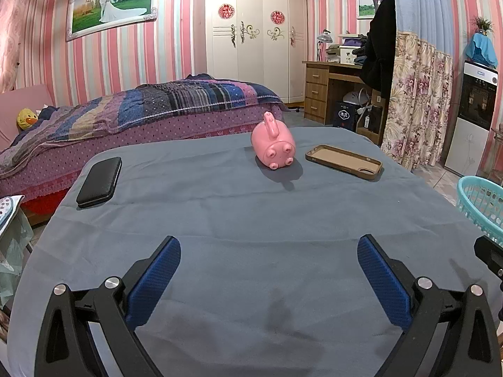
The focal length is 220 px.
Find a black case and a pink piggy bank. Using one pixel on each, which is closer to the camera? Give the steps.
Black case: at (99, 186), depth ≈ 30.8 cm
Pink piggy bank: at (272, 140), depth ≈ 36.2 cm
Comparison: 30.8 < 36.2
Answer: black case
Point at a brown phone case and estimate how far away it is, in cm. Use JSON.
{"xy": [364, 167], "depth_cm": 38.8}
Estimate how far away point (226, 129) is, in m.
1.248
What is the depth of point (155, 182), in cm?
34.6
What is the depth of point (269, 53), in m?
2.578
